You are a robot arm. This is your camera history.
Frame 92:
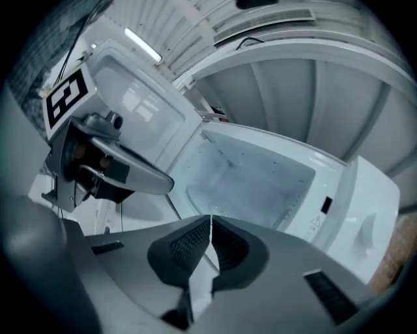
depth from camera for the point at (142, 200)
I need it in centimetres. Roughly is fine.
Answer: The camera sees the point at (142, 200) at a depth of 18 centimetres.
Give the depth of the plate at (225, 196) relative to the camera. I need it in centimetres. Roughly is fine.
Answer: The z-distance from the camera to the plate at (225, 196) is 42 centimetres.
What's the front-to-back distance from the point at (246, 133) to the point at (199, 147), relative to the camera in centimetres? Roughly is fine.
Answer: The camera's distance to the point at (199, 147) is greater than its distance to the point at (246, 133) by 11 centimetres.
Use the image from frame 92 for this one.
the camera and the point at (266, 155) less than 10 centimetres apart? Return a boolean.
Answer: false
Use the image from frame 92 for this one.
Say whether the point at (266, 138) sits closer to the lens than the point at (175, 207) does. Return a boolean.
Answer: true
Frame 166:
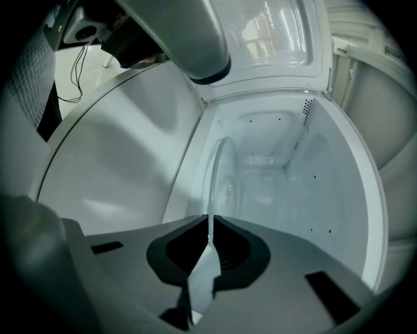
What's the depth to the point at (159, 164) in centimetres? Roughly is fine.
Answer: The point at (159, 164) appears at a camera distance of 12 centimetres.
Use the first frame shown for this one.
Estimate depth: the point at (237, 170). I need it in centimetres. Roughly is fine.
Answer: The point at (237, 170) sits 43 centimetres from the camera.
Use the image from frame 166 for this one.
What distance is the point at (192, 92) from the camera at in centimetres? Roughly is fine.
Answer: The point at (192, 92) lies at roughly 16 centimetres from the camera.
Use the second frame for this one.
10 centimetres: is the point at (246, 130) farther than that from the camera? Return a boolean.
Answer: true
